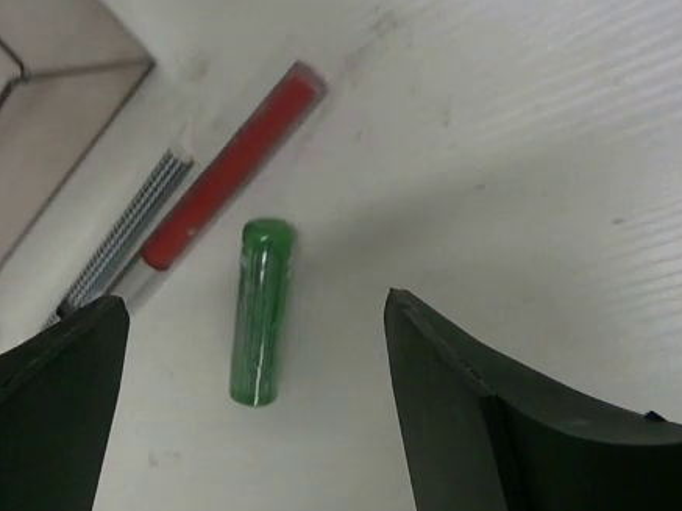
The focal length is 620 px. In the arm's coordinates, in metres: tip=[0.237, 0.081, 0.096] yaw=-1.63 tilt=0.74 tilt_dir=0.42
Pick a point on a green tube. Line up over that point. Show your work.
Green tube: pixel (267, 238)
Spot straight below the gripper: (342, 236)
Error right in the image ≈ -0.024 m
Error up in the image ≈ 0.000 m
Image right, in the arm's axes = (cos(yaw), sin(yaw)) = (cos(-1.63), sin(-1.63)) = (-0.059, -0.998)
Image up, in the arm's axes = (-sin(yaw), cos(yaw)) = (0.998, -0.059)
Move = error right · image right + error up · image up = -0.024 · (-0.059, -0.998) + 0.000 · (0.998, -0.059) = (0.001, 0.024) m
Target = tip + move = (0.237, 0.081) + (0.001, 0.024) = (0.238, 0.105) m
Distance to move = √(0.001² + 0.024²) = 0.024 m
Lined up before moving (within 0.02 m)? 0.024 ≥ 0.02, so no
